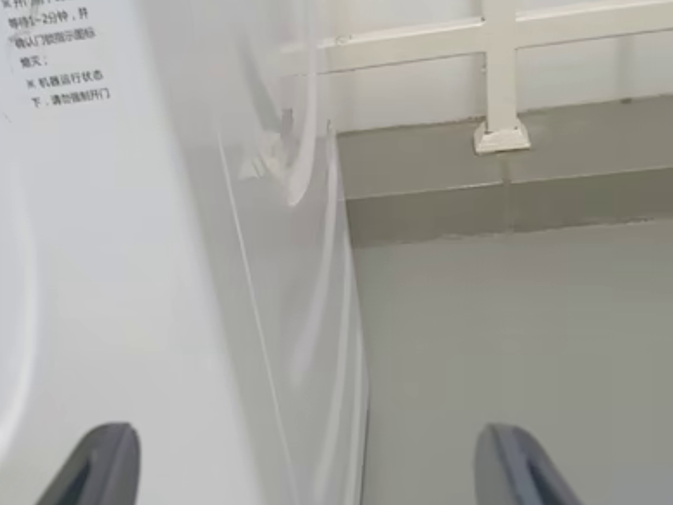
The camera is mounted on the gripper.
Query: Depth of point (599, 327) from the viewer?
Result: 88.7 centimetres
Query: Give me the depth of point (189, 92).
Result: 31.4 centimetres
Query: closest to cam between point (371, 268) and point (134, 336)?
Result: Point (134, 336)
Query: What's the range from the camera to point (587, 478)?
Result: 70.4 centimetres
